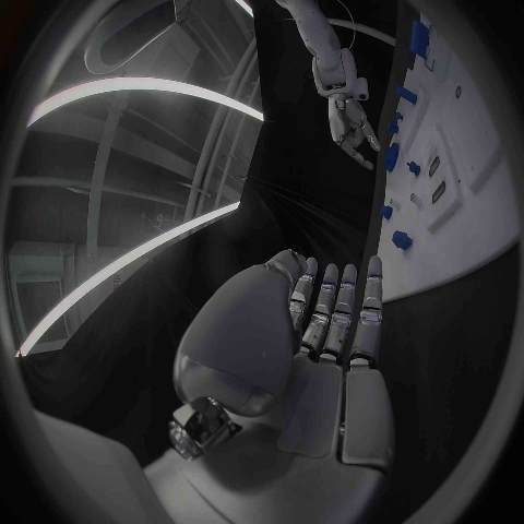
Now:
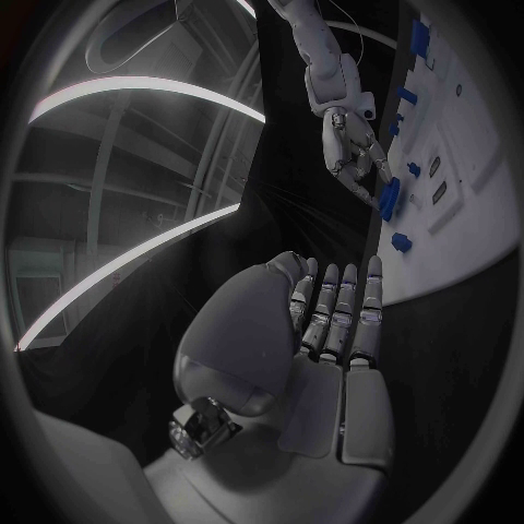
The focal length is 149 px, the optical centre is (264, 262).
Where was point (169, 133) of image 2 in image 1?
[168, 133]
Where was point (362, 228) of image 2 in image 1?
[362, 225]
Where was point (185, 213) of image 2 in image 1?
[184, 213]
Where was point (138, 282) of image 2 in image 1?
[138, 283]
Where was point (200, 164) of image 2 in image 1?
[199, 163]
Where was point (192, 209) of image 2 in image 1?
[191, 208]
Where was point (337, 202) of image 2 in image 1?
[337, 199]
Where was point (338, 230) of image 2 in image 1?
[338, 228]
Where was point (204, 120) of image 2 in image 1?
[202, 119]
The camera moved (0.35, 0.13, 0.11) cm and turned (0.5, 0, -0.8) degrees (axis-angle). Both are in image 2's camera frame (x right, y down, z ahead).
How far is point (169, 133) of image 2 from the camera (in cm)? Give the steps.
Same point in image 1: (168, 133)
Lens distortion: too large to triangulate
Depth by eye ≈ 180.6 cm
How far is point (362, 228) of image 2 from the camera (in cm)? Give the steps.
Same point in image 1: (362, 225)
Lens distortion: too large to triangulate
Depth by eye ≈ 110.7 cm
